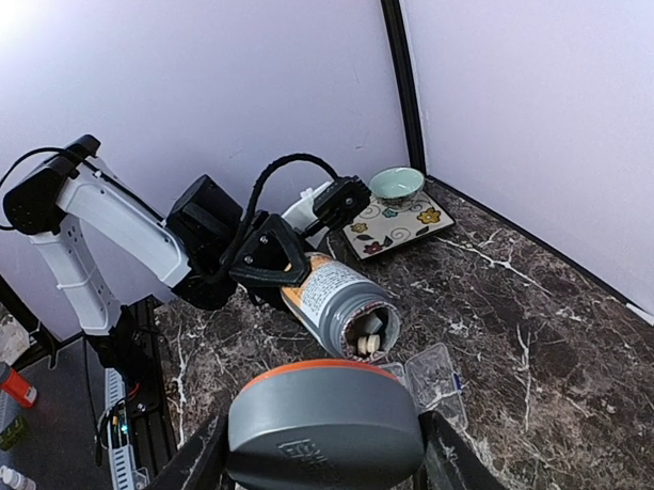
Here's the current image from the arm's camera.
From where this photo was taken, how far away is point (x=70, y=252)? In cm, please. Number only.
39.6
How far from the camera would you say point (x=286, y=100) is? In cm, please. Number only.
70.4
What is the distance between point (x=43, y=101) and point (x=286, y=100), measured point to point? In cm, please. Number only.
47.9
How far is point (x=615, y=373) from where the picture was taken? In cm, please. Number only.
37.7
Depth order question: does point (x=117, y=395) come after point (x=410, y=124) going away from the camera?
no
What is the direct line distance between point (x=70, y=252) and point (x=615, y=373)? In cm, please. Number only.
75.3
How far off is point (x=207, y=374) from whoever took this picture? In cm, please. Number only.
56.0
